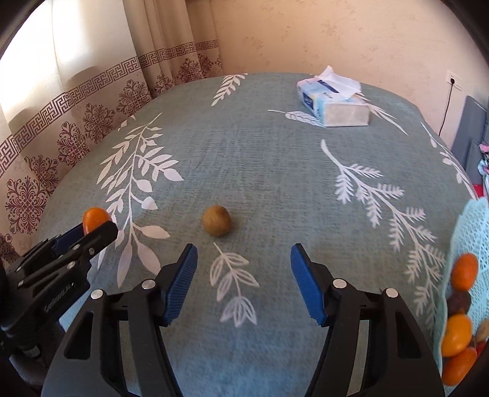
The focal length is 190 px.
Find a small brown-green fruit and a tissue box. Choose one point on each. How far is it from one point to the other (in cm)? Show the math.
Small brown-green fruit: at (216, 224), depth ~ 15.6 cm
Tissue box: at (333, 102), depth ~ 22.7 cm
Offset in the image plane ~ 22.7 cm
Depth offset = 22.7 - 15.6 = 7.1 cm
Straight-line distance = sqrt(offset in the image plane**2 + depth offset**2) = sqrt(22.7**2 + 7.1**2) = 23.8 cm
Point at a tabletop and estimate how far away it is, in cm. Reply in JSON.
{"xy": [275, 171], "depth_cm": 21.1}
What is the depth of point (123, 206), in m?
0.212
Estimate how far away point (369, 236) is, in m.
0.142
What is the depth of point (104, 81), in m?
0.365
